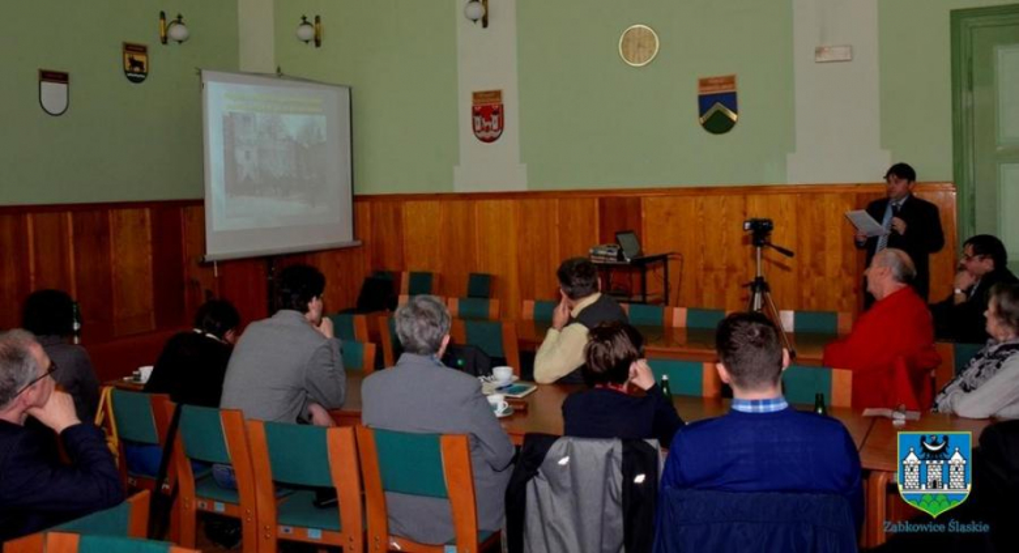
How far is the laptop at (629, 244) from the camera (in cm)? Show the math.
Endpoints: (623, 230), (630, 262)
Physical size ≈ 28.9 cm
Apparent size = sqrt((630 - 623)^2 + (262 - 230)^2) = 33 px
Focal length ≈ 1010 px
Distance from the camera = focal length * physical size / apparent size = 1010 * 28.9 / 33 = 884.5 cm
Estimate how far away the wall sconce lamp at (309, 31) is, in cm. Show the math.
Endpoints: (316, 15), (316, 48)
Physical size ≈ 34.4 cm
Apparent size = 48 - 15 = 33 px
Distance from the camera = focal length * physical size / apparent size = 1010 * 34.4 / 33 = 1052.8 cm
